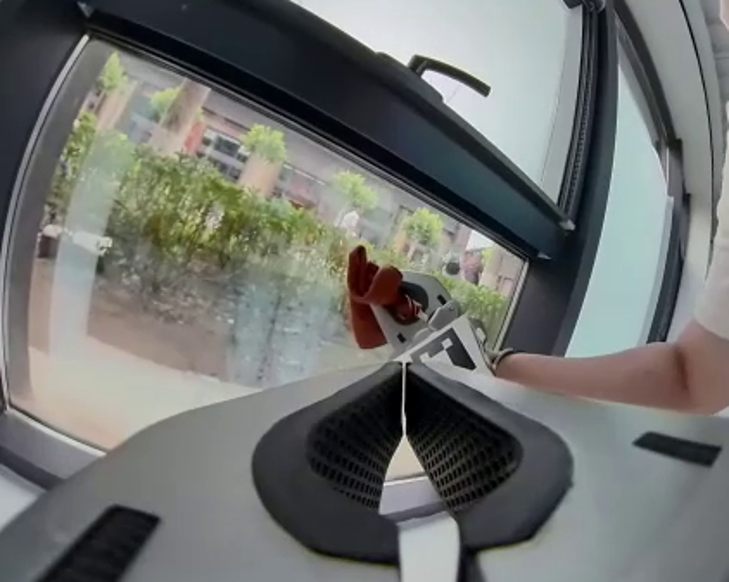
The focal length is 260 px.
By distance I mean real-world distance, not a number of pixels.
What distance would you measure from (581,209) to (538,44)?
0.43 metres

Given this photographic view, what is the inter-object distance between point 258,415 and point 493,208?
413 mm

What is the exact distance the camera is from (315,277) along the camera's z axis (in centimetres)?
42.5

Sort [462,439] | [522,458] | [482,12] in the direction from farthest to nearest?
[482,12]
[462,439]
[522,458]

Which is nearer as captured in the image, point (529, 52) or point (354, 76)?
point (354, 76)

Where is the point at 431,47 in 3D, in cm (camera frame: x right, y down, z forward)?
(9.8, -38.8, 29.5)

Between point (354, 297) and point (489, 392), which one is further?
point (354, 297)

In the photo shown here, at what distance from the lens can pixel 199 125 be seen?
28.7cm

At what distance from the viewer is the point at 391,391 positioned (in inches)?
4.08

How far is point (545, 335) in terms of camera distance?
0.48 meters

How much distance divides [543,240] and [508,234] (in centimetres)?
8.2

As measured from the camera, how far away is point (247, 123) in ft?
0.99

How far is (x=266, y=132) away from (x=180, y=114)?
0.13 meters

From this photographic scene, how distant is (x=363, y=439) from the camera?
9.0 cm

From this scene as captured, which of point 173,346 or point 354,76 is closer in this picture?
point 354,76

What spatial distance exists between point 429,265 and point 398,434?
0.39 m

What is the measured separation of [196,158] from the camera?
12.05 inches

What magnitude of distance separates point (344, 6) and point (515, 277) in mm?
634

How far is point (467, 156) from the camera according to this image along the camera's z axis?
1.055ft

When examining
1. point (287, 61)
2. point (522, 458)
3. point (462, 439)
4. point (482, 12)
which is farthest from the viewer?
point (482, 12)

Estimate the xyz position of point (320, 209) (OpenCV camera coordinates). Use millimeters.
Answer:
(-69, -121, 382)

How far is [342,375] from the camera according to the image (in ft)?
0.34

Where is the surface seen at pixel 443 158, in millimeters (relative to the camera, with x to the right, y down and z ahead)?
(106, -180, 312)
